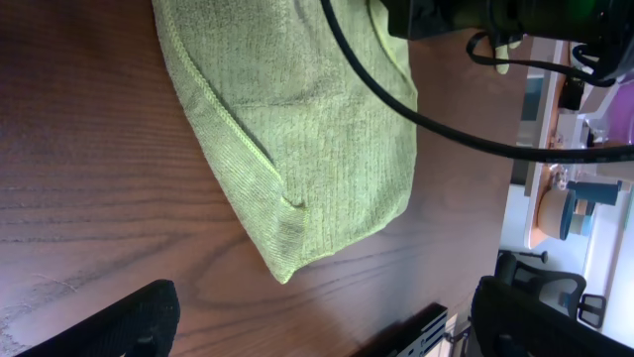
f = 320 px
Query: At what distance from the camera does the spot at pixel 439,106 appear?
Result: Roughly 18.0 in.
Query: At what distance from the camera does the spot at pixel 170,297 appear?
Result: Roughly 3.7 in.
Query: At what distance from the camera does the spot at pixel 494,261 appear?
Result: Roughly 32.3 in.
Query: At what distance from the camera does the spot at pixel 213,86 appear?
Result: Roughly 8.5 in.
Query: At what distance from the camera does the spot at pixel 239,131 appear?
Result: Roughly 8.6 in.
